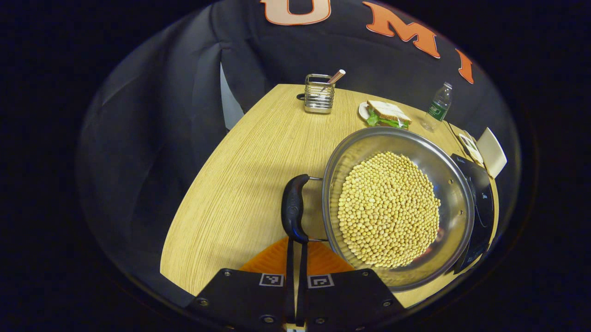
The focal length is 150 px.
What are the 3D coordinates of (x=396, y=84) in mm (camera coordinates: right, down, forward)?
(458, -436, 444)

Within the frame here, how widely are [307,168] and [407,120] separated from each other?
29.7cm

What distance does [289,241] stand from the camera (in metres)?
0.118

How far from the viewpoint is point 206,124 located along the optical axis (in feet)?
1.845

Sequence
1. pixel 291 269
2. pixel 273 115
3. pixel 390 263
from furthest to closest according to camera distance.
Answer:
pixel 273 115 → pixel 390 263 → pixel 291 269

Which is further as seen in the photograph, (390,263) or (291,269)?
(390,263)

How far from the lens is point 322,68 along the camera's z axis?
1.650 feet

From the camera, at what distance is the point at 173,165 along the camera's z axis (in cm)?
49.8

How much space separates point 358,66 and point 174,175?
3.248 ft

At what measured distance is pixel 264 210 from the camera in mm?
177

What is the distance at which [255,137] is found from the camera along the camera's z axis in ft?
0.878

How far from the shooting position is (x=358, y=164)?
21.7cm

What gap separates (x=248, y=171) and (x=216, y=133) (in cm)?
56.5

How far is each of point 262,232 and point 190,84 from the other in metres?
0.653

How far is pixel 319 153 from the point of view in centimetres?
24.2

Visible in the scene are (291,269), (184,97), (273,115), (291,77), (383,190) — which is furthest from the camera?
(291,77)

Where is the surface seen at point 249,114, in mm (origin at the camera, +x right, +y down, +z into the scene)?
(-111, -150, 324)

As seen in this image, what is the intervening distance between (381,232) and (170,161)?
0.748 meters

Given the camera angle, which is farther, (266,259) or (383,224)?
(383,224)

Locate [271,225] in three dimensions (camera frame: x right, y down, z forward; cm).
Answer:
(-2.9, 7.8, 16.5)

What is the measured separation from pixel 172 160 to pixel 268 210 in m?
0.606

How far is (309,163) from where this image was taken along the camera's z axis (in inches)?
8.95

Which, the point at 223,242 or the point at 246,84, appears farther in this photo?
the point at 246,84
